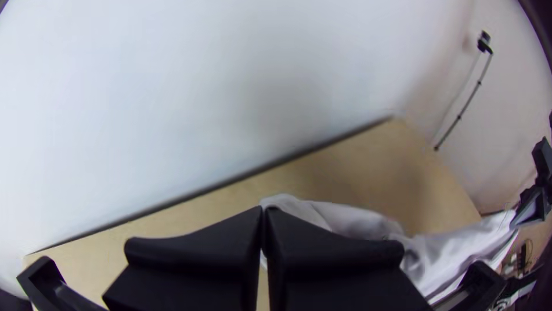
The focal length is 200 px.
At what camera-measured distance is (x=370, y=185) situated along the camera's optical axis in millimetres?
399

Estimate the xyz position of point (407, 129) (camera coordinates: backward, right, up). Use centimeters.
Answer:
(-57.4, 44.8, 8.9)

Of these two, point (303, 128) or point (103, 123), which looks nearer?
point (103, 123)

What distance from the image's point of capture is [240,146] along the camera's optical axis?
1.135ft

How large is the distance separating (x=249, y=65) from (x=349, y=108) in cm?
32.0

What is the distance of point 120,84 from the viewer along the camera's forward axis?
152 millimetres

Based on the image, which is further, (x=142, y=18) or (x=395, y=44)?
(x=395, y=44)

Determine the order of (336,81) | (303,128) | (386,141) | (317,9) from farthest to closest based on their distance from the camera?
1. (386,141)
2. (303,128)
3. (336,81)
4. (317,9)

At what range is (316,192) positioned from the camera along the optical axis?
14.63 inches

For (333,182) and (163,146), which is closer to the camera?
(163,146)

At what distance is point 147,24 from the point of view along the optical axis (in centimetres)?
12.8

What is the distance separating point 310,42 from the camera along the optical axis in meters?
0.260

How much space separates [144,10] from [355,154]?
47.5cm

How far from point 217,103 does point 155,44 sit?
0.389 ft

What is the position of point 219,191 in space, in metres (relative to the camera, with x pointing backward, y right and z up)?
(-0.344, -0.100, -0.064)

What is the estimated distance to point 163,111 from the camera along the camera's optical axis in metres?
0.211

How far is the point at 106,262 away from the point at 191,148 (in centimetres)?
25.7

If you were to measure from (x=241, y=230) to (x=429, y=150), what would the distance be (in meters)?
0.698

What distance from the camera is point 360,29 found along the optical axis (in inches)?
11.34

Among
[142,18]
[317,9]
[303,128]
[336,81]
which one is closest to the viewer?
[142,18]

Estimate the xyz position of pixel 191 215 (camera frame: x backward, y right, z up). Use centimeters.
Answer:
(-30.4, -13.9, -10.0)

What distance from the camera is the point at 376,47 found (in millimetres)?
352

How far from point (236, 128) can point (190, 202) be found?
0.151 metres
